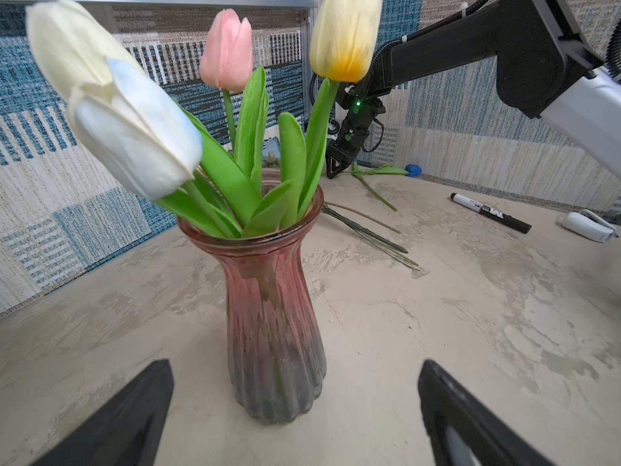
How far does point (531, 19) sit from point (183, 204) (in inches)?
16.53

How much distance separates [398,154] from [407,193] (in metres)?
0.171

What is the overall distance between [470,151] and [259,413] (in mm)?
664

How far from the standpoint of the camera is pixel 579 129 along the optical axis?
1.064 feet

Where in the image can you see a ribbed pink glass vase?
(274, 323)

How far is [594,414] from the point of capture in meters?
0.269

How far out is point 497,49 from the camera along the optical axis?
345 millimetres

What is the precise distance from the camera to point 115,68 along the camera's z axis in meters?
0.081

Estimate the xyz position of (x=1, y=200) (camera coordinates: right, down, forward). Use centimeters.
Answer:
(-44.4, -4.4, 34.5)

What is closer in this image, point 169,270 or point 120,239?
point 169,270

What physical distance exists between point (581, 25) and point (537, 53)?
0.849ft

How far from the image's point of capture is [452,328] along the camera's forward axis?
344mm

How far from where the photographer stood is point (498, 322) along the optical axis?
1.146ft

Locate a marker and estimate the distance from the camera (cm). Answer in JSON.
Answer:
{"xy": [491, 212], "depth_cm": 52.4}

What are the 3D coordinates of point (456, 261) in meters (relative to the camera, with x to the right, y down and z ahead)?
(0.234, 0.043, 0.438)

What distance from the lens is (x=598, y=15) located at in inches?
17.13

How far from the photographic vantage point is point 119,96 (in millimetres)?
79

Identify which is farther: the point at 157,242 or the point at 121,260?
the point at 157,242

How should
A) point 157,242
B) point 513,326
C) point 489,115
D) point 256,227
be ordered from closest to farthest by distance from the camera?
point 256,227, point 513,326, point 157,242, point 489,115
